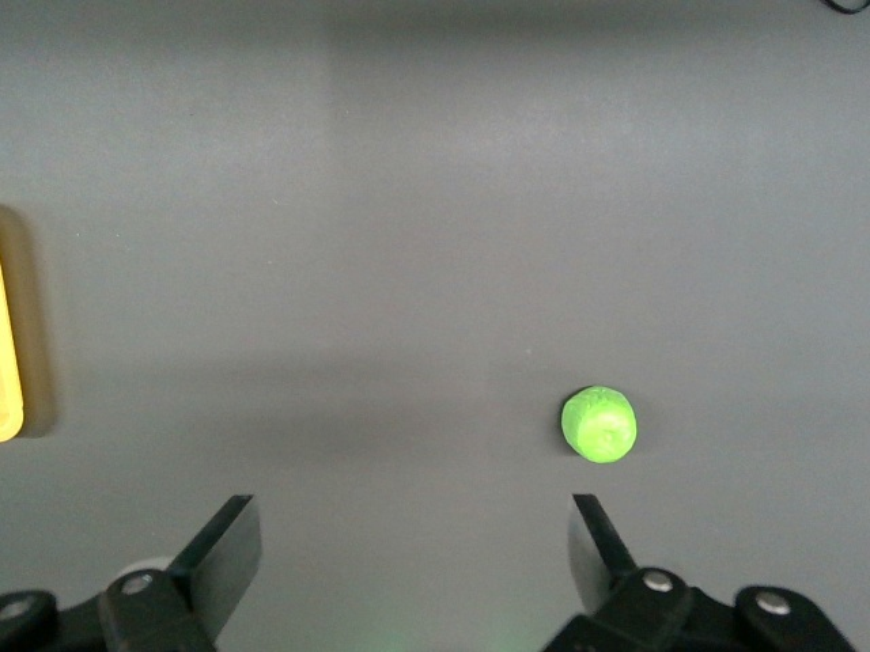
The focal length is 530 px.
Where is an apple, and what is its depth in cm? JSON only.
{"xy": [598, 423], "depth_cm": 51.3}
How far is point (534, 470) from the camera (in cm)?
59.6
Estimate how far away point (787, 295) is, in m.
0.549
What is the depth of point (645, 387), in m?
0.573
